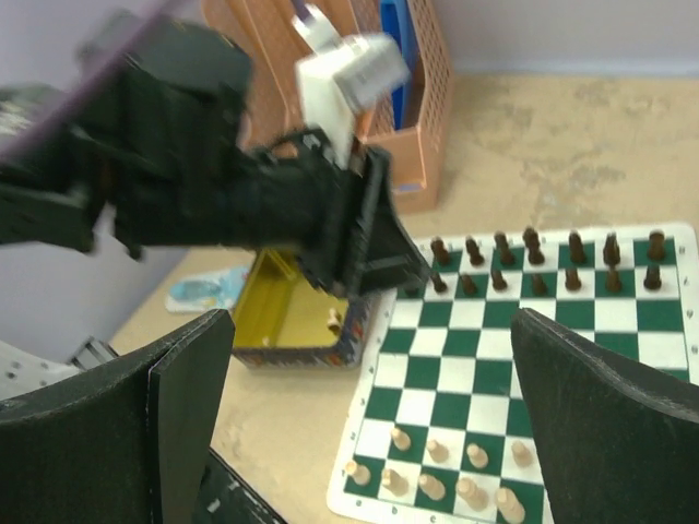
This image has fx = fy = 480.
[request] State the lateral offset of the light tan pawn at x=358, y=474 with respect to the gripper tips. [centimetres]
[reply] left by 1.5 cm
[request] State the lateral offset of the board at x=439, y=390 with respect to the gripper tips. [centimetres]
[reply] right by 6.6 cm
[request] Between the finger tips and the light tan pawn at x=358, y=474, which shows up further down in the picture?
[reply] the light tan pawn at x=358, y=474
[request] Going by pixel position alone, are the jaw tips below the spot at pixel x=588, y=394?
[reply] no
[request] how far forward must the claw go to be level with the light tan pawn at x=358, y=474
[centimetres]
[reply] ~4.6 cm
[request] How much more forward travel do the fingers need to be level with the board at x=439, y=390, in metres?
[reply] ~0.124 m
